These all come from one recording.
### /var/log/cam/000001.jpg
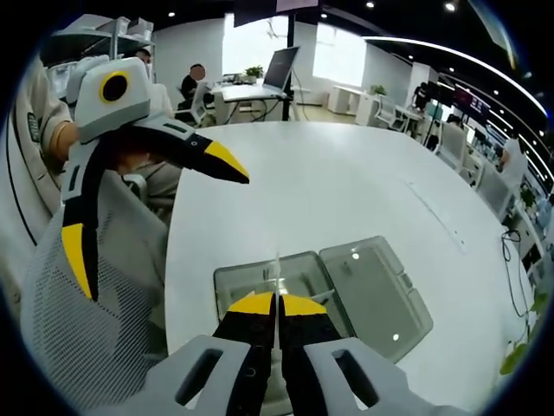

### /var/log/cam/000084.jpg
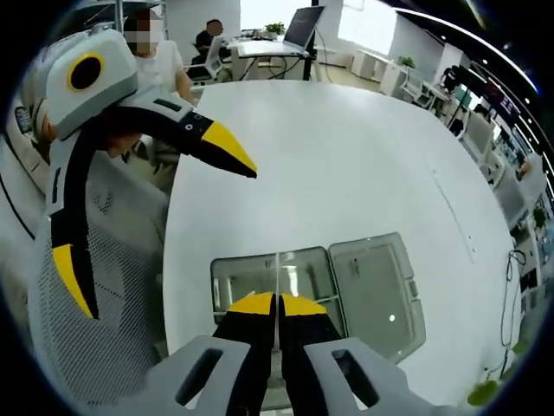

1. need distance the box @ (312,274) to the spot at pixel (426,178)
366 millimetres
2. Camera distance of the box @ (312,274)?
205 millimetres
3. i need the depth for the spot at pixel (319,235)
235 millimetres
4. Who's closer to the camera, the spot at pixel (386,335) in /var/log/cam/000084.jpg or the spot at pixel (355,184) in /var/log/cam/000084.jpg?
the spot at pixel (386,335) in /var/log/cam/000084.jpg
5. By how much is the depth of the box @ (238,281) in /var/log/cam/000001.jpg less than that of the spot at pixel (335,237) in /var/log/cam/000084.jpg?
40 millimetres
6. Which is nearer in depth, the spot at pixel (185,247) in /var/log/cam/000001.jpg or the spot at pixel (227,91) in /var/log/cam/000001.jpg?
the spot at pixel (185,247) in /var/log/cam/000001.jpg
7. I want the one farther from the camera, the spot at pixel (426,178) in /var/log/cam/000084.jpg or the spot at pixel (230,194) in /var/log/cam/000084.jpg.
the spot at pixel (426,178) in /var/log/cam/000084.jpg
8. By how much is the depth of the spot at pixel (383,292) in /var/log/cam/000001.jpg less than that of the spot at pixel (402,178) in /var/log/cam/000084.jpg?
128 millimetres
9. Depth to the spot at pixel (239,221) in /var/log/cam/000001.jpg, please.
288 millimetres
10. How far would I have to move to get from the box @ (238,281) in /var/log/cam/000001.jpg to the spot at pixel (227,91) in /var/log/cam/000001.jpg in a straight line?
959 millimetres
